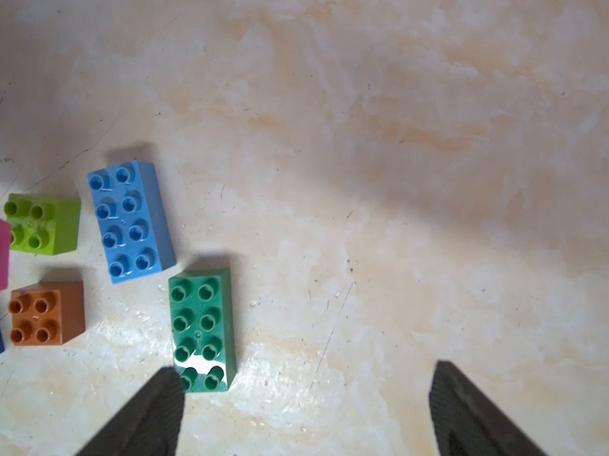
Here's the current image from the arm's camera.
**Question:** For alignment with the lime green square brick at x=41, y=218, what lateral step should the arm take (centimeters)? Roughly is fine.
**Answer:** Left 16 centimetres

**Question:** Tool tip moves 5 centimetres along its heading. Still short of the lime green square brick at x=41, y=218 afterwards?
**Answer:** Yep

